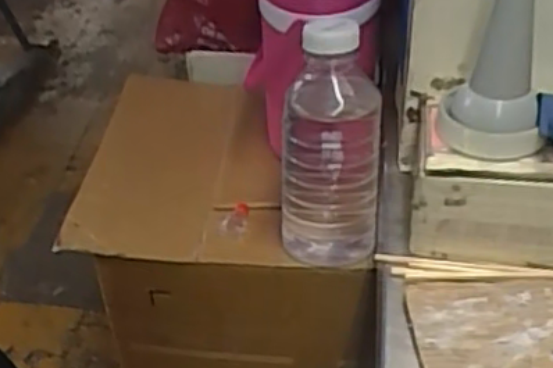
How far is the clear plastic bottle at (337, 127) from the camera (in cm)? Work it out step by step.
Endpoints: (334, 17), (327, 266)
Actual size ≈ 22.9 cm
Apparent size = √((334 - 327)² + (266 - 17)²) = 249 px
Focal length ≈ 800 px
Depth = focal length · actual size / apparent size = 800 · 22.9 / 249 = 73.6 cm
